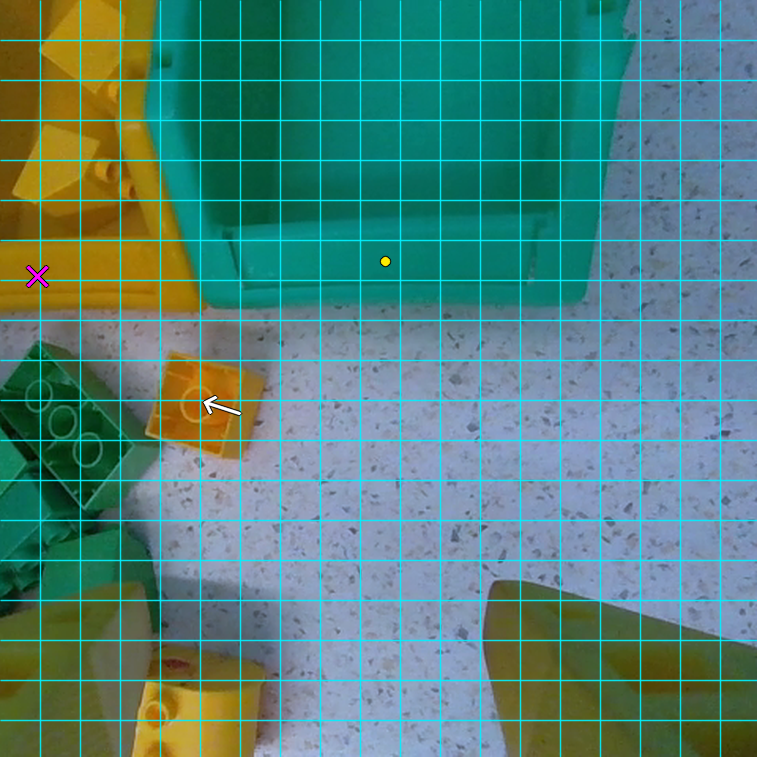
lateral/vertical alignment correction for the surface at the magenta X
4.0 inches left; 0.3 inches up.
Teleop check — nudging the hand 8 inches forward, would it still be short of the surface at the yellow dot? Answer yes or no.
No.
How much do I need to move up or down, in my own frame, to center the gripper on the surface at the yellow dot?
0.9 inches up.
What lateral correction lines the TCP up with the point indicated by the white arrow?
1.5 inches left.
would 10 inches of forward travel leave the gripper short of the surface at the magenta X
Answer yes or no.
No.
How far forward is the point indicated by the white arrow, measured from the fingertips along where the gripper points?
About 4.9 inches.
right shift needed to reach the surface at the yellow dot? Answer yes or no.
Yes.
